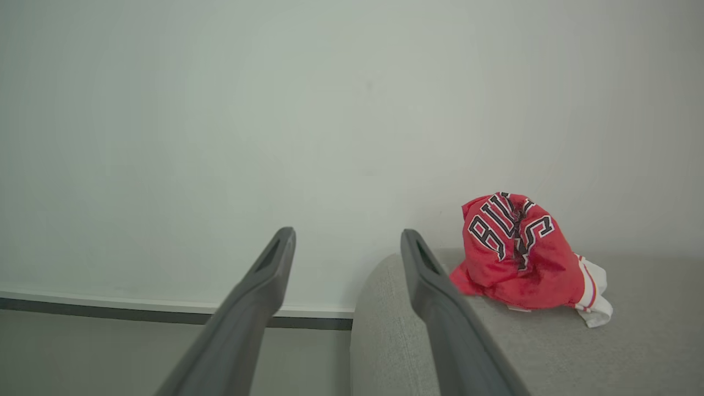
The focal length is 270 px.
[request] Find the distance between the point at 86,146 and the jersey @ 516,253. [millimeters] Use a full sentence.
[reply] A string stretched from the point at 86,146 to the jersey @ 516,253 would measure 783 mm.
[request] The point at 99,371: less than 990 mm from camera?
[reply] Yes
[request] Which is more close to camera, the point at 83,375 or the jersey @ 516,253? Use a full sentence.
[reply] Comparing the point at 83,375 and the jersey @ 516,253, the smaller distance from the camera belongs to the jersey @ 516,253.
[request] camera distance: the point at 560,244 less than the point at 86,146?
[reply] Yes
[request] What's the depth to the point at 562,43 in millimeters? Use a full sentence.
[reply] The point at 562,43 sits 453 mm from the camera.
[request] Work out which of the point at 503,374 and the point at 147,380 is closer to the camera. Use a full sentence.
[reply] The point at 503,374 and the point at 147,380 differ in depth, and the closer of them is the point at 503,374.
